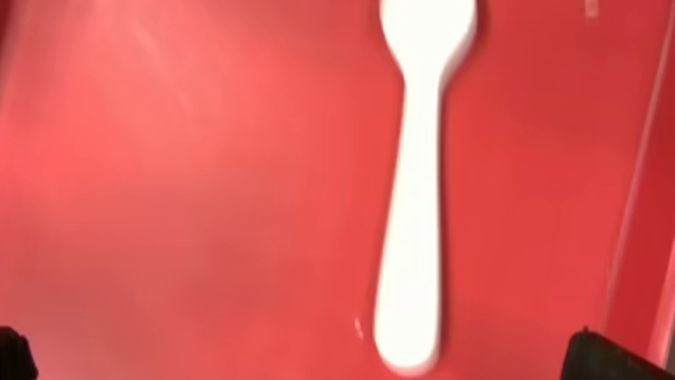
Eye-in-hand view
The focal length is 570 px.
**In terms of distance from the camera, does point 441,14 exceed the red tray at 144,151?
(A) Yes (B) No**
B

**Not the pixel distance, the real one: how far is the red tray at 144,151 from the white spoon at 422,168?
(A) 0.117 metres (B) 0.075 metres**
A

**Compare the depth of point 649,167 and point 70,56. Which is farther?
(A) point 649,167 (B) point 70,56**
B

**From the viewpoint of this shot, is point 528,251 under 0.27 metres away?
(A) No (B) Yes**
B

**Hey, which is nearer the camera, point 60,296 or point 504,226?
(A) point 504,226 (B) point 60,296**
A

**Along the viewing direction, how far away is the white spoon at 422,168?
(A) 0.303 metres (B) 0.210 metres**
B

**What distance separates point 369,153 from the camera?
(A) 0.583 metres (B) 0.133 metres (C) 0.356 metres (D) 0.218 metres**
D

